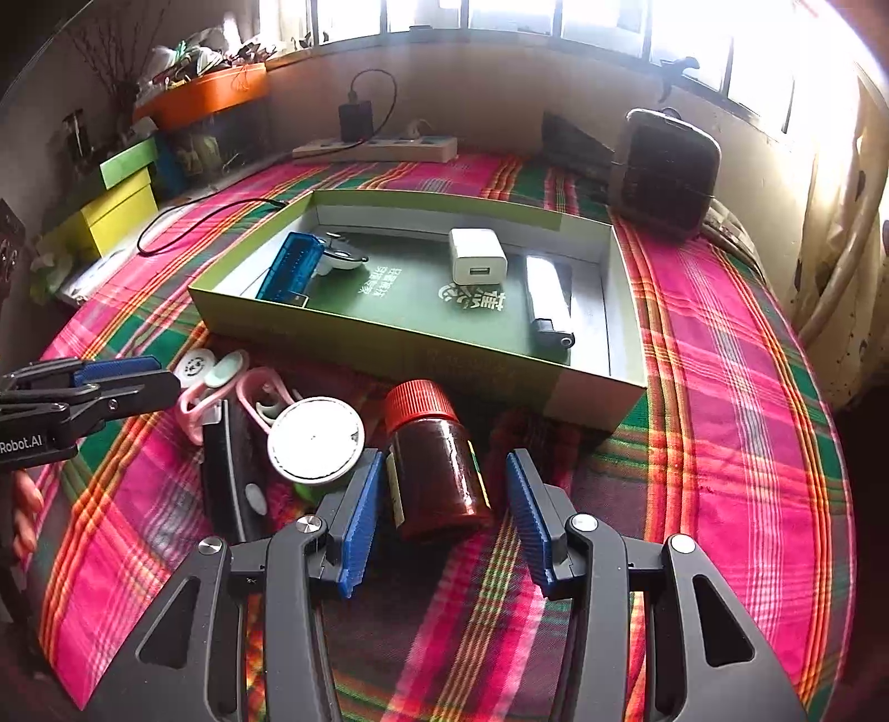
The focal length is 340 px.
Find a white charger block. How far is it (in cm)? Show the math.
Pixel: (478, 256)
Opposite edges: (450, 258), (505, 255)
Size in the image = sqrt((505 - 450)^2 + (258 - 255)^2) = 55 px
Physical size ≈ 3.3 cm
Distance = focal length * physical size / size in the image = 340 * 3.3 / 55 = 20.4 cm
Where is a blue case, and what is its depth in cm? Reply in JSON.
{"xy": [292, 267], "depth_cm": 17.8}
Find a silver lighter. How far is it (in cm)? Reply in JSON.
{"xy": [548, 300], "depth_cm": 18.3}
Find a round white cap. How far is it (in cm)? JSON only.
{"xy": [315, 439], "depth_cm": 10.7}
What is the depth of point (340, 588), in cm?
6.4
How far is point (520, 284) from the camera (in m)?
0.210
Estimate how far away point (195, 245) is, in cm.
27.3
